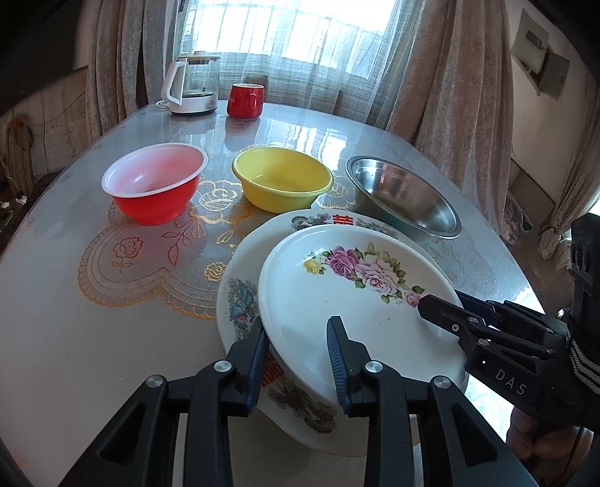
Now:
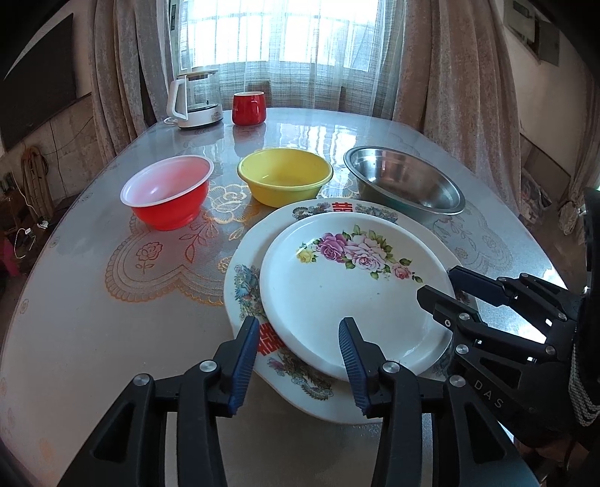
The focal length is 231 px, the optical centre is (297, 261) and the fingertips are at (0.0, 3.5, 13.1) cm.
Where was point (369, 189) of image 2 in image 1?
[368, 202]
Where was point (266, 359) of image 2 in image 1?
[266, 391]
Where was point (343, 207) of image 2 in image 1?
[344, 220]
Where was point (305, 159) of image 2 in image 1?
[303, 163]
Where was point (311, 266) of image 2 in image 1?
[318, 278]
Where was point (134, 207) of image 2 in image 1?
[115, 197]
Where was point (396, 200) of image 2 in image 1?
[395, 217]
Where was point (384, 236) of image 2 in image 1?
[398, 260]
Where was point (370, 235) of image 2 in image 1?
[383, 256]
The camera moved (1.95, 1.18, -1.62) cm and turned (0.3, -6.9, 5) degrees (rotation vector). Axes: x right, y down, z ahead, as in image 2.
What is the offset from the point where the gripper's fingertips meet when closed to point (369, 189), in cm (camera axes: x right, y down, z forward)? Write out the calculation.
Match in image 1: (368, 202)
Lens distortion: small
Corrected for the turn = (368, 202) rotated by (-0.3, 6.9, -5) degrees = (394, 193)
Parallax in x = 394 − 369 = 25 px
Pixels from centre = 394 − 297 = 97 px
Depth = (focal length × move right − pixels from centre × move ahead) ÷ parallax = (231 × 1.95 − 97 × (-1.62)) ÷ 25 = (450.45 − (-157.14)) ÷ 25 = 607.59 ÷ 25 = 24.3 cm
Right of the camera ≈ 8.1 cm
Down from the camera ≈ -8.1 cm
Offset = (right, down, depth) − fingertips = (8.1, -8.1, 24.3) − (0.0, 3.5, 13.1) = (8.1, -11.6, 11.2) cm
Between the fingers? no
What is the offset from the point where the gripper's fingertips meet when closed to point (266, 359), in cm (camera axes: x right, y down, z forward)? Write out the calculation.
Match in image 1: (266, 391)
Lens distortion: noticeable, but triangulation still works here
Corrected for the turn = (266, 391) rotated by (-0.3, 6.9, -5) degrees = (305, 393)
Parallax in x = 305 − 266 = 39 px
Pixels from centre = 305 − 297 = 8 px
Depth = (focal length × move right − pixels from centre × move ahead) ÷ parallax = (231 × 1.95 − 8 × (-1.62)) ÷ 39 = (450.45 − (-12.96)) ÷ 39 = 463.41 ÷ 39 = 11.9 cm
Right of the camera ≈ -1.7 cm
Down from the camera ≈ 5.4 cm
Offset = (right, down, depth) − fingertips = (-1.7, 5.4, 11.9) − (0.0, 3.5, 13.1) = (-1.7, 1.9, -1.2) cm
Between the fingers? maybe
